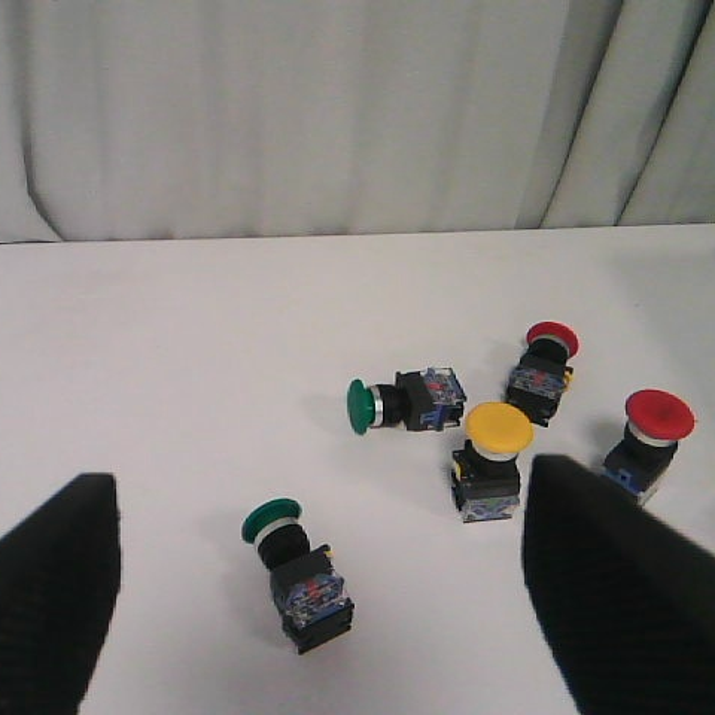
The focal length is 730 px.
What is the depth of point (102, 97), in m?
0.571
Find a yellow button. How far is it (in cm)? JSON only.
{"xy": [499, 428], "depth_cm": 41.9}
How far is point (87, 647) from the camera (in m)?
0.097
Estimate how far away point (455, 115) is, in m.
0.614
